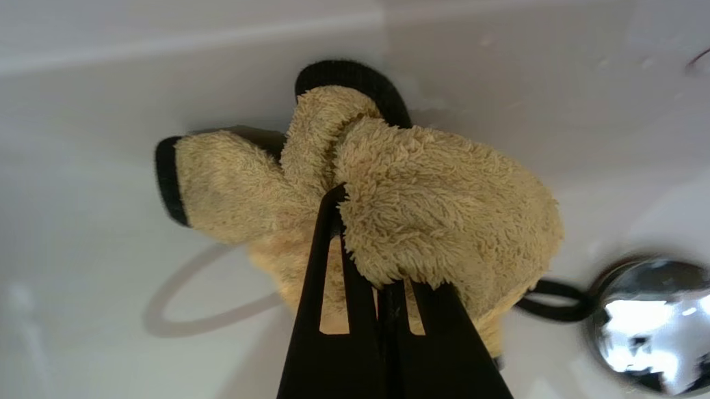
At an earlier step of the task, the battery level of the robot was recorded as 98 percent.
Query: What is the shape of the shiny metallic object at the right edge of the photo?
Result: The shiny metallic object is round.
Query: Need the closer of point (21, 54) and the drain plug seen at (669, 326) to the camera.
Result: Point (21, 54)
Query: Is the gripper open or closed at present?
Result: Closed or nearly closed
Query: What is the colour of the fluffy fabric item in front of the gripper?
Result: The fluffy fabric item is tan.
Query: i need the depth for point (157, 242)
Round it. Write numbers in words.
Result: Twenty-two centimetres
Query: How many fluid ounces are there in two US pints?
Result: 32 US fluid ounces
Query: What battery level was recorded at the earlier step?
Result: The recorded battery level was 98 percent.
